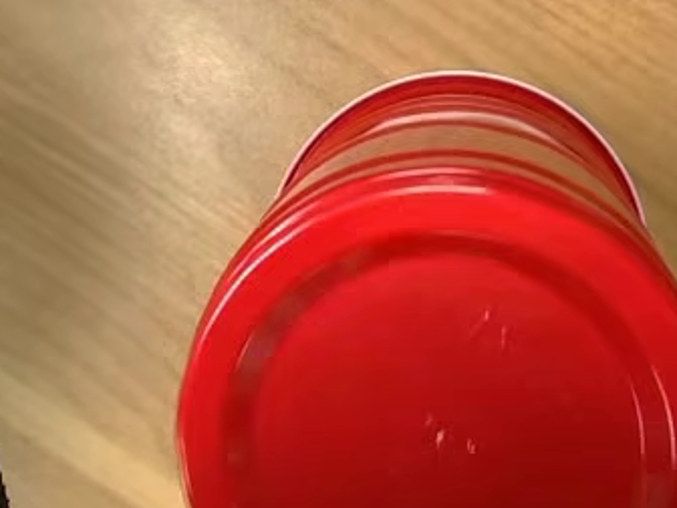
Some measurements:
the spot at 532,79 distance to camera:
19cm.
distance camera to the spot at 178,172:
21cm.
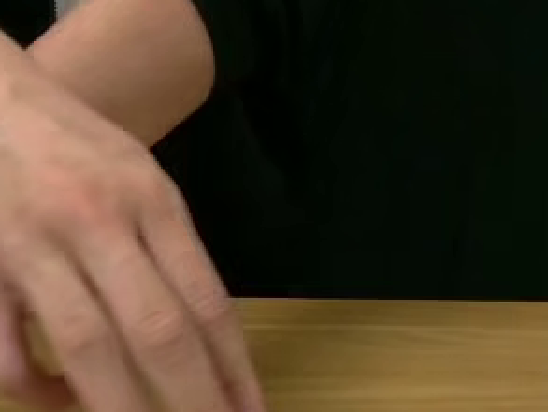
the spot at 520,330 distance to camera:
58cm.
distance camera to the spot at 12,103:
26cm.
